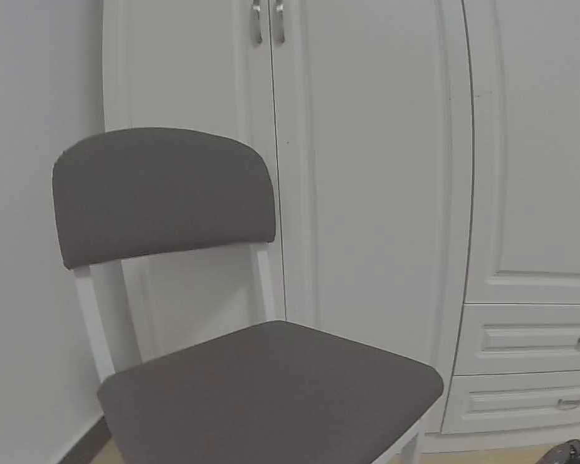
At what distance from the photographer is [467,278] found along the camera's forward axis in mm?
647

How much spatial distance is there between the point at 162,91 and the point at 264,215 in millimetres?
369

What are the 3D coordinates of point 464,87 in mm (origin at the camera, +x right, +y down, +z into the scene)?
(346, -313, 616)

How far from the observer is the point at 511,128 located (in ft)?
2.00

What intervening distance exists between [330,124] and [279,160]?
12.3 centimetres

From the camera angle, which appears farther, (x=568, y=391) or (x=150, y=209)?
(x=568, y=391)

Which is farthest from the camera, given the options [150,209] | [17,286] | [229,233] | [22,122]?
[22,122]

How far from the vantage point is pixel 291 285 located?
69.6 centimetres

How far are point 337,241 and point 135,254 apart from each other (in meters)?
0.39

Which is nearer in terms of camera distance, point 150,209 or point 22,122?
point 150,209

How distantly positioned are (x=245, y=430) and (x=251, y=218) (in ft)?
1.32

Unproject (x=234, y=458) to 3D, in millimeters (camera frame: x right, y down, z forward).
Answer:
(-51, 197, 237)

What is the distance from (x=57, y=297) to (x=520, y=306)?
115.4cm

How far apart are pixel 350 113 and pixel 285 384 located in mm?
524

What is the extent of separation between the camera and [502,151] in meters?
0.62

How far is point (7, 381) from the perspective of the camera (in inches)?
20.86

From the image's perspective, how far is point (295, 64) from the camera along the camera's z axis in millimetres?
654

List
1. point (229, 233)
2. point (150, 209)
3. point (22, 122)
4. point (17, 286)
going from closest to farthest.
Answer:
point (150, 209) → point (229, 233) → point (17, 286) → point (22, 122)

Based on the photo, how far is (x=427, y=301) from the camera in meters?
0.66

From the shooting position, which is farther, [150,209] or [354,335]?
[354,335]

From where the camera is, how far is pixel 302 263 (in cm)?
68.9

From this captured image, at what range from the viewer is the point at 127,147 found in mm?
475

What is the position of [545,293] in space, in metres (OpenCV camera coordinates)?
(0.592, 0.106, 0.623)
